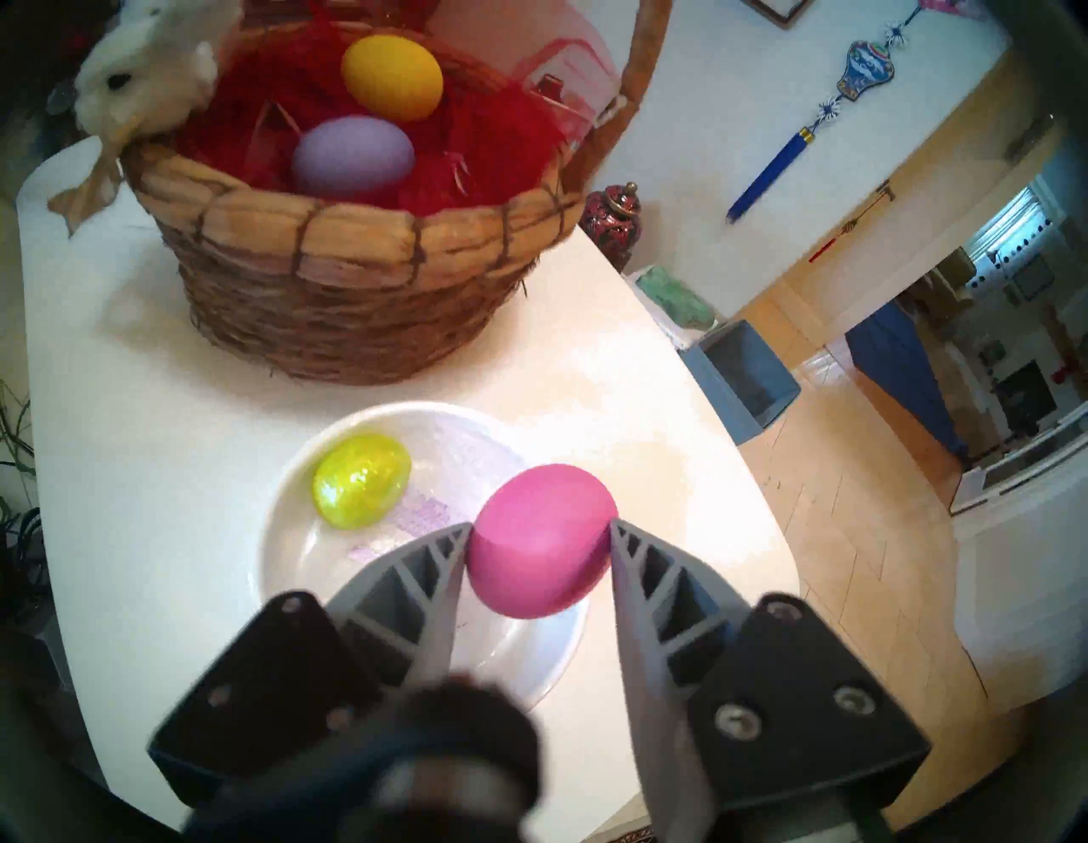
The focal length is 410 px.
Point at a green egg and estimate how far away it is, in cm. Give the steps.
Location: (363, 479)
Edges: (319, 515), (403, 444)
Apparent size = sqrt((403 - 319)^2 + (515 - 444)^2) = 110 px
Actual size ≈ 4.4 cm
Depth = focal length * actual size / apparent size = 410 * 4.4 / 110 = 16.4 cm
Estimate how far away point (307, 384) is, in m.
0.228
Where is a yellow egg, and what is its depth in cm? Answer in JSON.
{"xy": [392, 77], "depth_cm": 17.0}
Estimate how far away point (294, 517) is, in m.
0.161
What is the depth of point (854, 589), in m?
1.531
